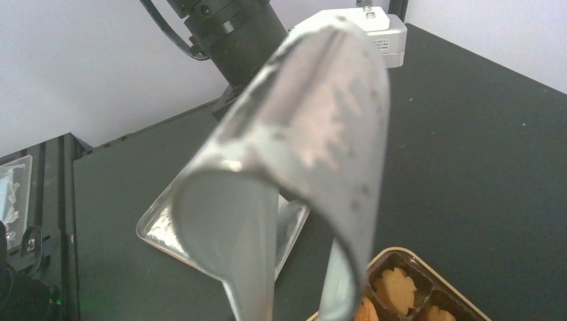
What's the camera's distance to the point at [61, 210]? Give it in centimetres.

39.1 cm

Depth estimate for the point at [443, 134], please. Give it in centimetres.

40.9 cm

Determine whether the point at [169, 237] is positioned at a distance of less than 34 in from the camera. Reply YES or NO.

YES

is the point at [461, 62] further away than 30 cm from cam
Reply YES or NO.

YES

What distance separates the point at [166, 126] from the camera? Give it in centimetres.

48.9 cm

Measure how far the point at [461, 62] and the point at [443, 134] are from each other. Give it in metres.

0.207 m

